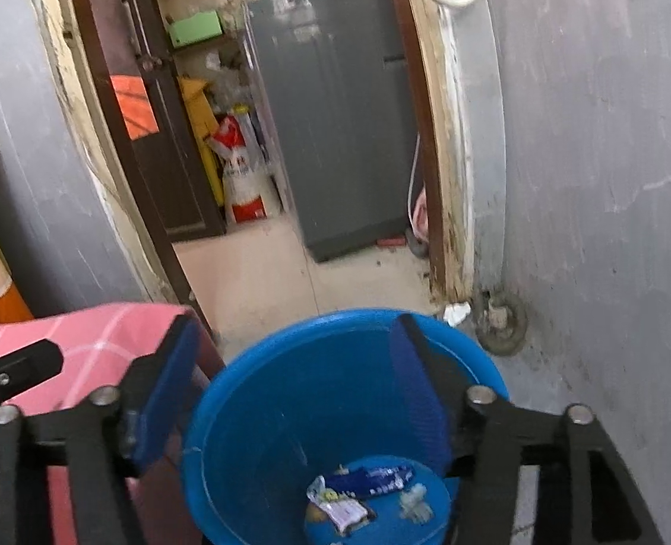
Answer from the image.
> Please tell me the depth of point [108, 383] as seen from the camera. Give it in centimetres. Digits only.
22.1
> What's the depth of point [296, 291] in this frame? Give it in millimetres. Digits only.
1125
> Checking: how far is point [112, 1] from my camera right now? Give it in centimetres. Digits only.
93.1
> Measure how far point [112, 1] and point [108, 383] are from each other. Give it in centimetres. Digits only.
151.3
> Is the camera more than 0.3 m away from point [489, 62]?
Yes
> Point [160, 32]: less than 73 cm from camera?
No
